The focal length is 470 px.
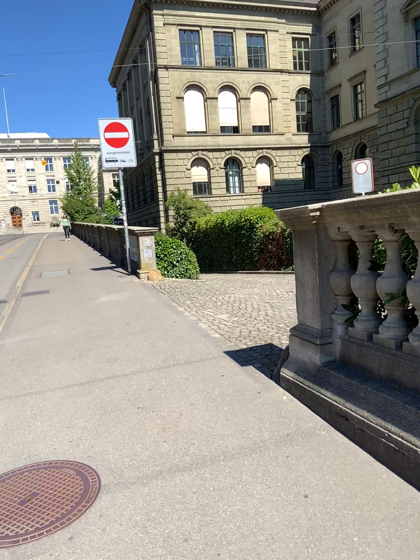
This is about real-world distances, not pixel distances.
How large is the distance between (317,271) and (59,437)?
2054 millimetres

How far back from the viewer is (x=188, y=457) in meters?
2.66

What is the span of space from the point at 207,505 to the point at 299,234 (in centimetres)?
192

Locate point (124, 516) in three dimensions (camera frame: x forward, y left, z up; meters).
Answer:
(2.20, 0.41, -1.13)

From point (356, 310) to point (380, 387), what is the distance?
592 mm

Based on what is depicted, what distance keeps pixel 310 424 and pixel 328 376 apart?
1.08 ft

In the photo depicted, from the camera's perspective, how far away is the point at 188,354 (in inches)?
174

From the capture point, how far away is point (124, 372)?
13.7ft

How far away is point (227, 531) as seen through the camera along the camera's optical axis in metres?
2.06

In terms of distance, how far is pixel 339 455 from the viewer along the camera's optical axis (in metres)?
2.58

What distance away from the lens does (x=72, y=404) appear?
3578 mm

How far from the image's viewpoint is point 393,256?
8.81 ft

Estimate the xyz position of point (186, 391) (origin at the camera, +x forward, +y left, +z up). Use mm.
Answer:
(3617, 194, -880)

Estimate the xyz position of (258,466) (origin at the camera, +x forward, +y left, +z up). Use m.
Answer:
(2.53, -0.26, -1.02)

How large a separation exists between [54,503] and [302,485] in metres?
1.24

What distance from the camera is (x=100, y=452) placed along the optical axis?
2.80 meters

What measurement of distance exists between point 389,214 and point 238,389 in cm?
174

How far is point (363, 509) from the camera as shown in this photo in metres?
2.12

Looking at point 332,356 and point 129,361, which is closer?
point 332,356
